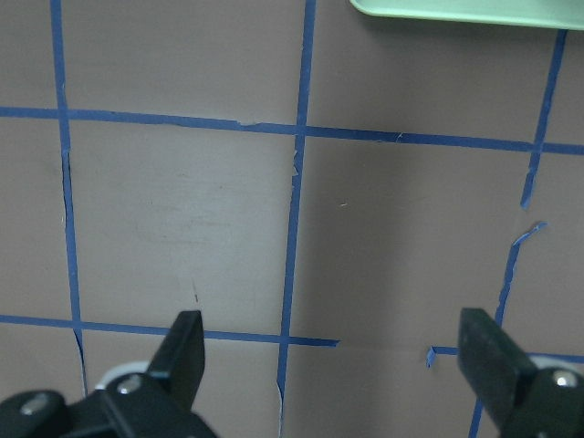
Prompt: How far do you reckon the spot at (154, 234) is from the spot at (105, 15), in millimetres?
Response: 217

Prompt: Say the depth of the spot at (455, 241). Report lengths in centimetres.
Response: 45.6

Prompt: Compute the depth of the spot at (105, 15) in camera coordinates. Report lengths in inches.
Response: 15.8

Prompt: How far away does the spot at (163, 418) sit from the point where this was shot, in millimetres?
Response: 82

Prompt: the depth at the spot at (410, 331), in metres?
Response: 0.484

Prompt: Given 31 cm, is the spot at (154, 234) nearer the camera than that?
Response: no

